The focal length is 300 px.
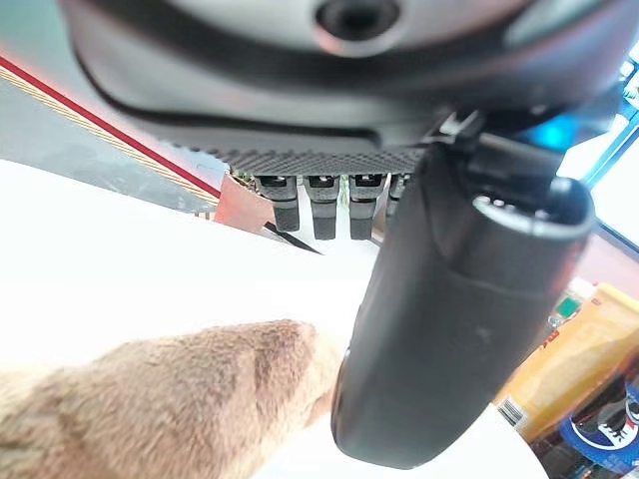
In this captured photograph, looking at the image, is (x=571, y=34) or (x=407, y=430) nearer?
(x=571, y=34)

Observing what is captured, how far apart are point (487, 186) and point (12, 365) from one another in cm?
13.3

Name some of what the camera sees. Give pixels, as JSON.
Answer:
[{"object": "cloth", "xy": [171, 400]}, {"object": "yellow packet", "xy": [589, 349]}]

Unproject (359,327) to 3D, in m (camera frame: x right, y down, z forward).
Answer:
(0.006, 0.019, 0.075)

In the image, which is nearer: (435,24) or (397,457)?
(435,24)

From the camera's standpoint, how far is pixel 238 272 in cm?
27.4

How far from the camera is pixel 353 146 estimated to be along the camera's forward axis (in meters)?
0.062

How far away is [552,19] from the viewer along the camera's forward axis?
3.6cm

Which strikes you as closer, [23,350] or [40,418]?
[40,418]

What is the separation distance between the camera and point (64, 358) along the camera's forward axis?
152 millimetres

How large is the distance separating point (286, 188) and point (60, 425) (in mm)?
108

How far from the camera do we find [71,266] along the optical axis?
0.191 metres

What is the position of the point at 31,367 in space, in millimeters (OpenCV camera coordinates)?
(-86, 33, 85)

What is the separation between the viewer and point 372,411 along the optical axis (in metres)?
0.073

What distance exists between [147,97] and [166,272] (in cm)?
20.9

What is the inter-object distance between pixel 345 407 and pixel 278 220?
0.112 meters

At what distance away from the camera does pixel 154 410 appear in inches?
3.47

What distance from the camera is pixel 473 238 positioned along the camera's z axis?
4.8 centimetres
